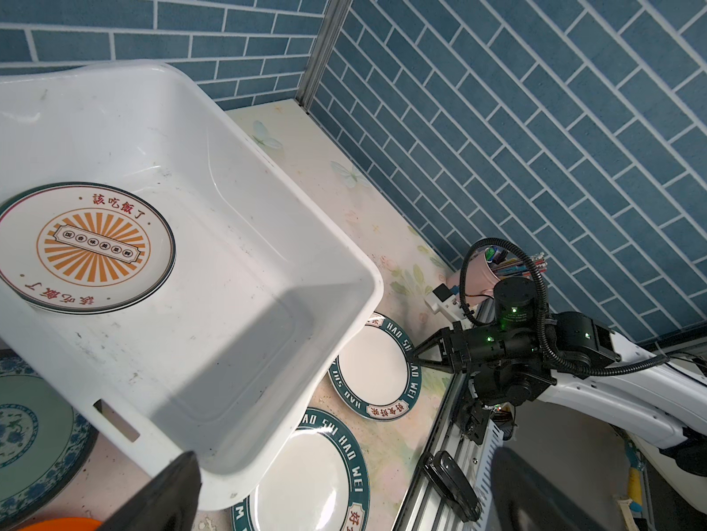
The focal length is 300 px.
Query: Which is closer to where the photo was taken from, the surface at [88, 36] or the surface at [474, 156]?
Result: surface at [88, 36]
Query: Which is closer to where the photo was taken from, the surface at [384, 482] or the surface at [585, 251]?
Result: surface at [384, 482]
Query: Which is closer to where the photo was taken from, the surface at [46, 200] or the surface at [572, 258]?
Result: surface at [46, 200]
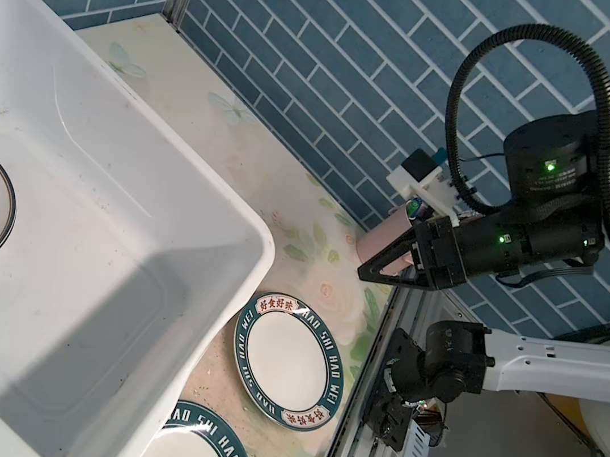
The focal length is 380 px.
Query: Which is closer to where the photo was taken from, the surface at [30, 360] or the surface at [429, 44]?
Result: surface at [30, 360]
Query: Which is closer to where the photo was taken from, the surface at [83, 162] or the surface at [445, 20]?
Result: surface at [83, 162]
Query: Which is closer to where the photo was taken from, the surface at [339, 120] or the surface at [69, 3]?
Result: surface at [69, 3]
